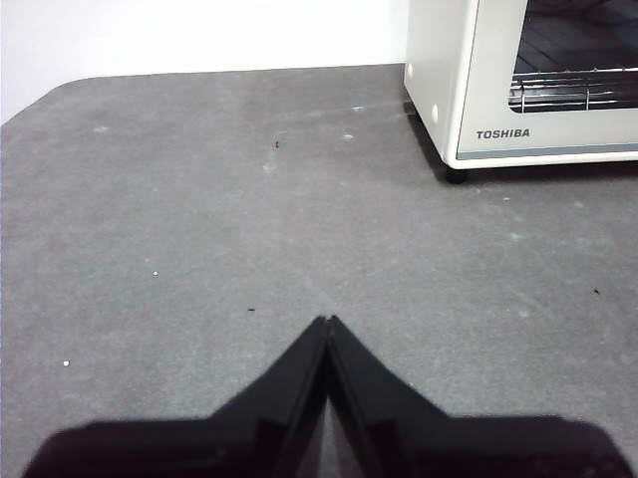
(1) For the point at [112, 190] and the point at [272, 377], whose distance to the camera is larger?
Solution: I'd go with the point at [112, 190].
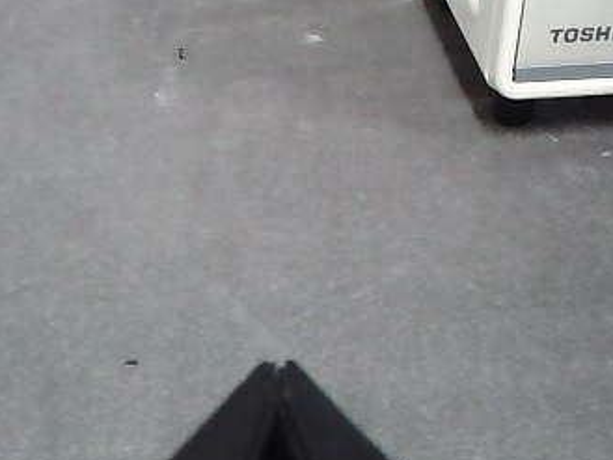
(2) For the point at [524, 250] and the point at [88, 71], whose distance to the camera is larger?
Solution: I'd go with the point at [88, 71].
